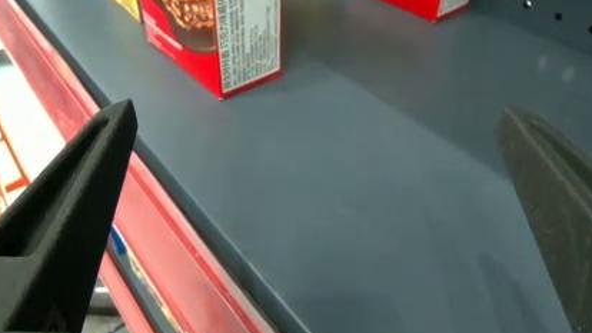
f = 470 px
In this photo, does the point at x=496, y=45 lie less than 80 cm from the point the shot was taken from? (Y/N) Y
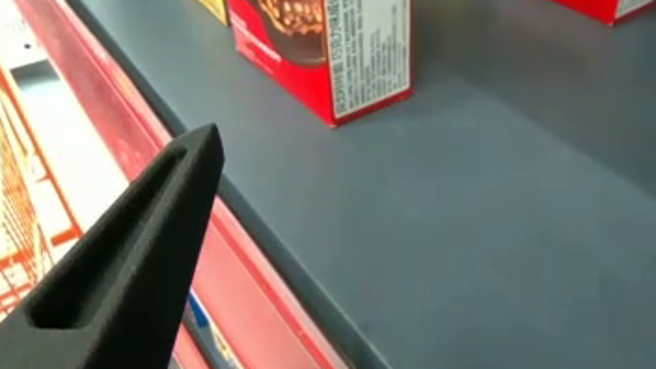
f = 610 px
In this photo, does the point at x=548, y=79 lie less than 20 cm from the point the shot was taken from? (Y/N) N
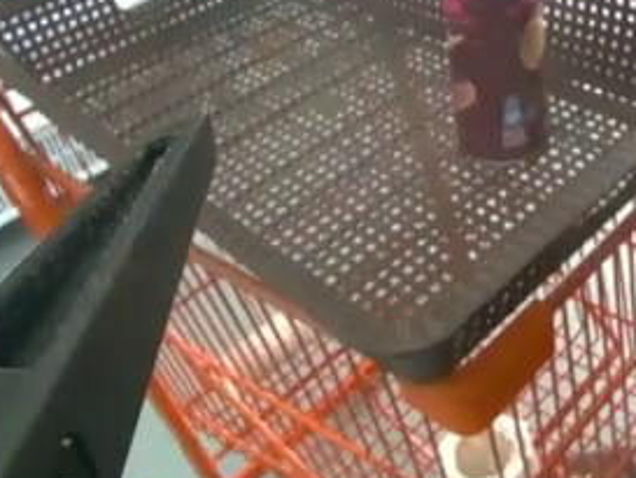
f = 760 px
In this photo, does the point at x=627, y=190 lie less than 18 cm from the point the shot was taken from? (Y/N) N
